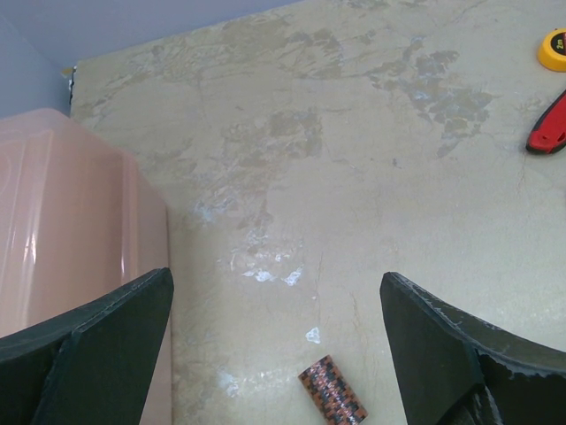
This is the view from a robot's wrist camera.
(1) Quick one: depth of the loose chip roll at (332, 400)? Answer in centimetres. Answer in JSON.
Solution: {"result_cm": 36.0}
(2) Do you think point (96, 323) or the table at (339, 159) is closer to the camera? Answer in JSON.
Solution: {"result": "point (96, 323)"}
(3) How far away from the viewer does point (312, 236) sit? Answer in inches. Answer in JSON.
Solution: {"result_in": 18.4}
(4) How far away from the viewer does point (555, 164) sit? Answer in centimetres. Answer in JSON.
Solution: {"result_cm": 43.8}
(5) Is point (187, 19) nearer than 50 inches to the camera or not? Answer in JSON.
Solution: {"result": true}
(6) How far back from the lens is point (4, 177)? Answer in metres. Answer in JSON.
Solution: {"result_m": 0.312}
